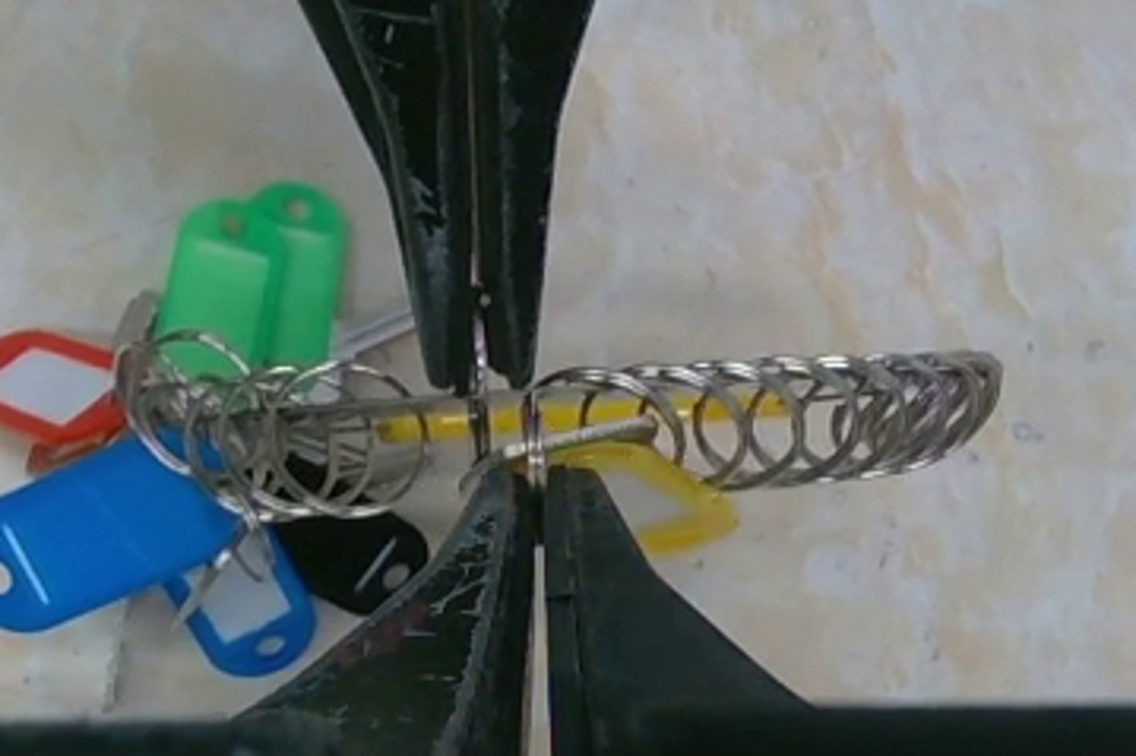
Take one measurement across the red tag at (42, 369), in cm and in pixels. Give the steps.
Actual span ≈ 2.0 cm
Endpoints: (24, 432), (53, 335)
Span in the image = √((53 - 24)² + (432 - 335)²) = 101 px
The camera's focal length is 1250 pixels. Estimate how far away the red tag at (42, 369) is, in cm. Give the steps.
Distance = focal length · actual span / span in the image = 1250 · 2.0 / 101 = 24.8 cm
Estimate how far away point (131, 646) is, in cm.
23.7
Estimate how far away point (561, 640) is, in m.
0.09
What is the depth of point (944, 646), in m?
0.31
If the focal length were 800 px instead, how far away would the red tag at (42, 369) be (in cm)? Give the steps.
Distance = focal length · actual span / span in the image = 800 · 2.0 / 101 = 15.8 cm
